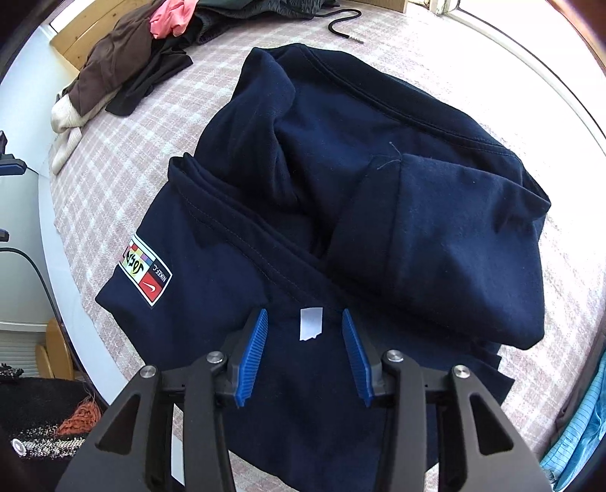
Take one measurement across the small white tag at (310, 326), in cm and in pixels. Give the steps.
Real size ≈ 1.7 cm
Endpoints: (310, 339), (311, 307)
Size in pixels = √((311 - 310)² + (339 - 307)²) = 32 px
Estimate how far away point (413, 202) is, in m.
0.083
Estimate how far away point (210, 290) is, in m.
0.122
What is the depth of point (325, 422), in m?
0.101
